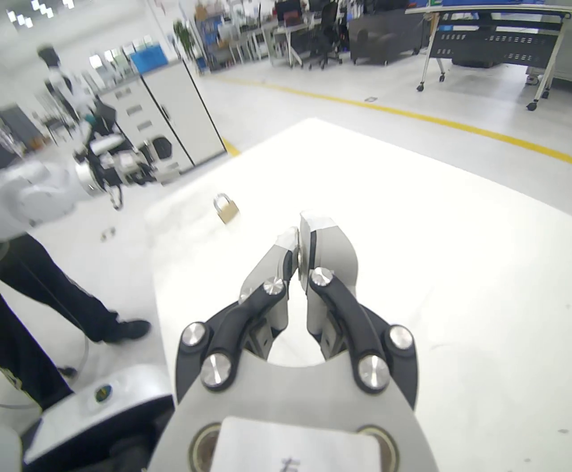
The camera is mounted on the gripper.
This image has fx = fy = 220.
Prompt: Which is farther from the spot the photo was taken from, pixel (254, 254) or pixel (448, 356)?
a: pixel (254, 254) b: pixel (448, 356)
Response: a

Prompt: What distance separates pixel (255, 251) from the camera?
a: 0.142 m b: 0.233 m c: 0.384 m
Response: c

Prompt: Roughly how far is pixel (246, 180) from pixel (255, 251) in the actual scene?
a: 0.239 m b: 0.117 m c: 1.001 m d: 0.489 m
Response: a

